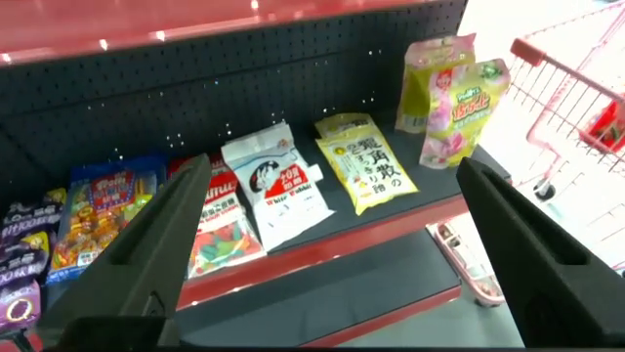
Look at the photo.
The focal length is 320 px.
> What's the depth to the yellow-green bag near 369,175?
(1) 90.6 centimetres
(2) 60.3 centimetres
(3) 40.1 centimetres
(4) 136.2 centimetres
(2) 60.3 centimetres
> Tell me how far into the scene the white bag near 278,186 sits, measured from the camera.
(1) 57.1 centimetres
(2) 118.8 centimetres
(1) 57.1 centimetres
> Between the spot at pixel 330,328 and the pink-and-green pouch near 459,111, which is at greater depth?
(1) the spot at pixel 330,328
(2) the pink-and-green pouch near 459,111
(1) the spot at pixel 330,328
> So is the spot at pixel 454,325 further from the camera than 130 centimetres, would you say?
(1) No
(2) Yes
(1) No
> Which of these is closer to the viewer: the spot at pixel 566,256 or the spot at pixel 198,130?
(1) the spot at pixel 198,130
(2) the spot at pixel 566,256
(2) the spot at pixel 566,256
> Would you say the spot at pixel 148,151 sits under 100 centimetres away from the camera?
(1) No
(2) Yes
(2) Yes
> How far is the spot at pixel 399,196 from where the picture was taken?
(1) 59.7 centimetres
(2) 210.8 centimetres
(3) 138.5 centimetres
(4) 90.9 centimetres
(1) 59.7 centimetres
> Give me the depth of the spot at pixel 411,177.
(1) 106.9 centimetres
(2) 63.3 centimetres
(2) 63.3 centimetres
